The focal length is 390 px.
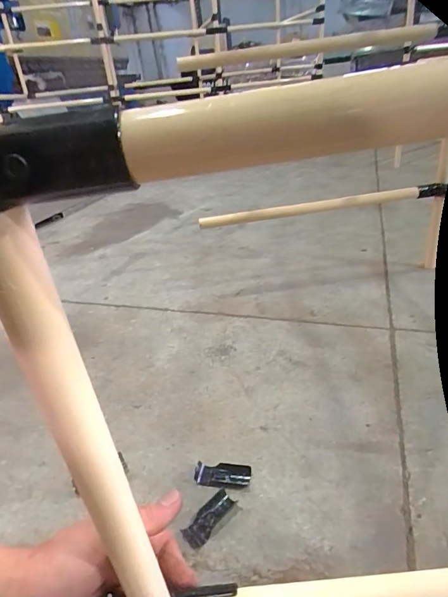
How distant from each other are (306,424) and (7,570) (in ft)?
1.631

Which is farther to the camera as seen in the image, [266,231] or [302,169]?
[302,169]

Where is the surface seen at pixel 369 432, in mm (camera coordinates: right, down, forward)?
(239, 220, 644)

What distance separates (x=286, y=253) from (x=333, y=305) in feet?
1.229

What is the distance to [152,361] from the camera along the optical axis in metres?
0.863

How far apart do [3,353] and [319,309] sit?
793 mm

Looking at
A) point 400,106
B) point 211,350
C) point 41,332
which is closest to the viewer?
point 400,106

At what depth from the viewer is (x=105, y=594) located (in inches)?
12.68

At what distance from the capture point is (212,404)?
2.376ft

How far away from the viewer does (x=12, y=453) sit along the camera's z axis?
2.169ft

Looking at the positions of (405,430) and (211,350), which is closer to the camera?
(405,430)

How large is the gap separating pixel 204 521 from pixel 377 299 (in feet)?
2.372

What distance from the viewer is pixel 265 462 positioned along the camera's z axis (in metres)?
0.608

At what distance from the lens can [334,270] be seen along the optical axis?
4.000 ft

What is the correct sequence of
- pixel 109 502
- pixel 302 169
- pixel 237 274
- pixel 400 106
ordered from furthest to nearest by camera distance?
pixel 302 169, pixel 237 274, pixel 109 502, pixel 400 106

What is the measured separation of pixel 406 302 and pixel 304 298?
0.846 ft

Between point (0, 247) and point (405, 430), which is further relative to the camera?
point (405, 430)

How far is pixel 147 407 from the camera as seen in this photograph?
0.738 metres

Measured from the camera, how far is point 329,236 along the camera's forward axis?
148.3 centimetres

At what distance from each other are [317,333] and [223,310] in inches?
9.95

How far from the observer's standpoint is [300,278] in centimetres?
118.9

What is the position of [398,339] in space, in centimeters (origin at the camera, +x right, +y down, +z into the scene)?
(39.0, 9.1, 87.6)

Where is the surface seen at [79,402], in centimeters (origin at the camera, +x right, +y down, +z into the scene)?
(-7.4, 5.3, 20.1)
